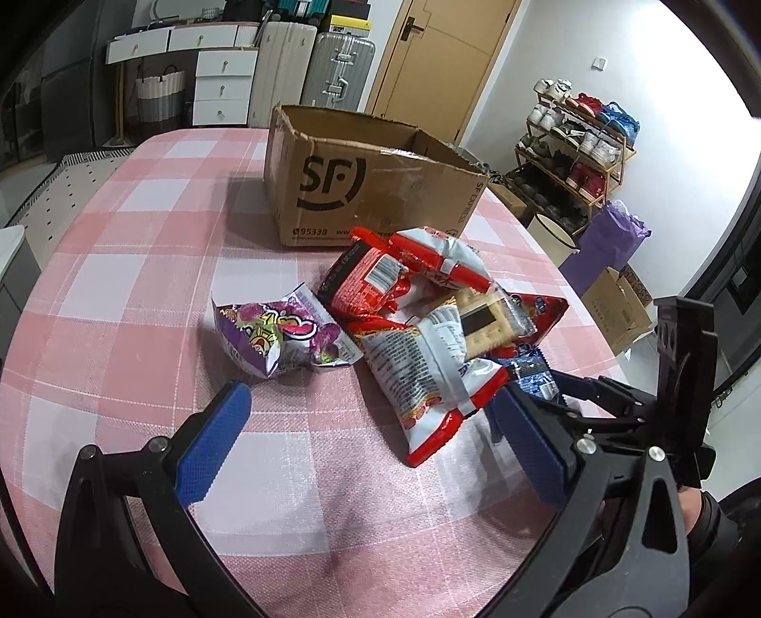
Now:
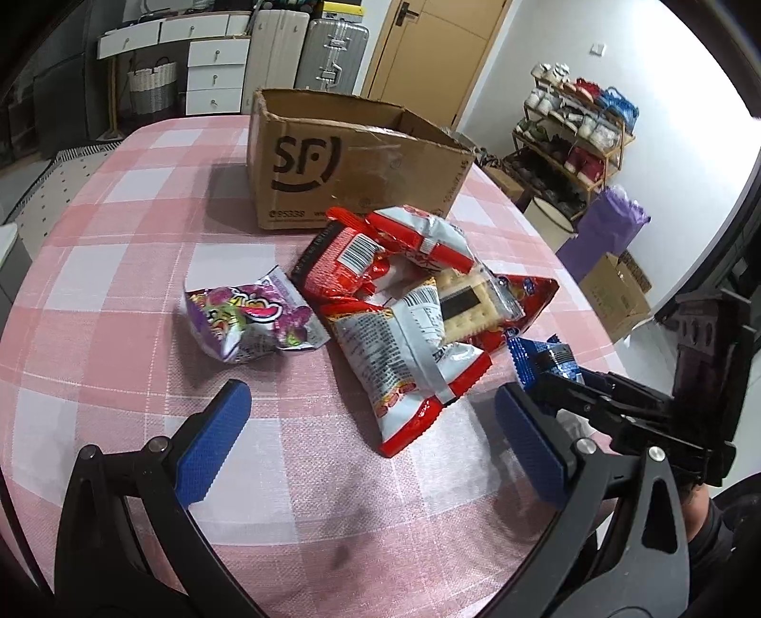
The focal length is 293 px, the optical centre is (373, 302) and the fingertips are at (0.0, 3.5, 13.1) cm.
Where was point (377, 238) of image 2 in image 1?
[400, 258]
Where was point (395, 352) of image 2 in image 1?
[423, 367]
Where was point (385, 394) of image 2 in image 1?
[414, 407]
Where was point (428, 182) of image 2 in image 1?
[445, 203]
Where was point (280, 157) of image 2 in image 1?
[307, 176]
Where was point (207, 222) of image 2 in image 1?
[228, 236]
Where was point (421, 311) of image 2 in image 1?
[446, 329]
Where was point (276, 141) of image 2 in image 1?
[304, 161]
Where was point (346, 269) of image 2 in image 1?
[372, 288]
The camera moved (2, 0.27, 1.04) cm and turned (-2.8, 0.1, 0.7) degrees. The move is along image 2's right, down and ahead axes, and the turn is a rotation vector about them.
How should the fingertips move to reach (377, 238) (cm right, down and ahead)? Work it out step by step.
Match in image 1: (400, 258)
Lens distortion: small
Corrected for the turn = (400, 258) rotated by (2.8, -0.1, -0.7) degrees = (399, 243)
Shift in x = 399 - 377 = 22 px
Pixels from centre = 399 - 373 = 26 px
Depth = (focal length * move right - pixels from centre * move ahead) / shift = (293 * 2 - 26 * 1.04) / 22 = (586 - 27.04) / 22 = 558.96 / 22 = 25.4 cm
Right of the camera: about 0.4 cm
Down from the camera: about -5.7 cm
From the fingertips = (right, down, depth) - fingertips = (0.4, -5.7, 25.4) - (0.0, 3.5, 13.1) = (0.4, -9.2, 12.3) cm
Would the fingertips close on that exact spot? no
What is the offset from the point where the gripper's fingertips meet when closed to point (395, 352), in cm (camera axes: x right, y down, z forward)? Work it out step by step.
Match in image 1: (423, 367)
Lens distortion: small
Corrected for the turn = (423, 367) rotated by (2.8, -0.1, -0.7) degrees = (423, 352)
Shift in x = 423 - 395 = 28 px
Pixels from centre = 423 - 373 = 50 px
Depth = (focal length * move right - pixels from centre * move ahead) / shift = (293 * 2 - 50 * 1.04) / 28 = (586 - 52) / 28 = 534 / 28 = 19.1 cm
Right of the camera = (x - centre x) * depth / focal length = (395 - 373) * 19.1 / 293 = 1.4 cm
Down from the camera = (y - centre y) * depth / focal length = (352 - 302) * 19.1 / 293 = 3.3 cm
From the fingertips = (right, down, depth) - fingertips = (1.4, 3.3, 19.1) - (0.0, 3.5, 13.1) = (1.4, -0.2, 6.0) cm
Would the fingertips close on that exact spot? no
